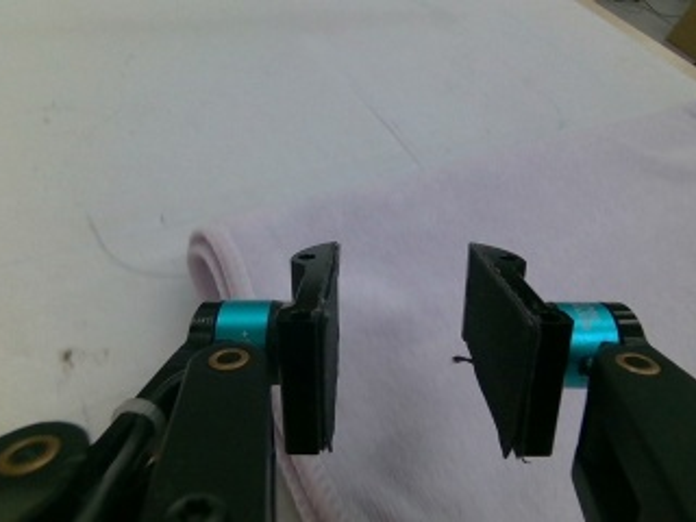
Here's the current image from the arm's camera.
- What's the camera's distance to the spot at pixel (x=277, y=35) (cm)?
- 28.1 centimeters
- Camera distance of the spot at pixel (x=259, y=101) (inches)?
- 9.3 inches
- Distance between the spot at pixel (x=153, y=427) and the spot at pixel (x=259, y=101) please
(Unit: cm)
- 20.0 centimeters
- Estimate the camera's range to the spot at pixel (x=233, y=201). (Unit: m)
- 0.189 meters
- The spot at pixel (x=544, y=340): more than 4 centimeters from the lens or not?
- Yes
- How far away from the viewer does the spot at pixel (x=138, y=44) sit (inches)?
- 9.6 inches
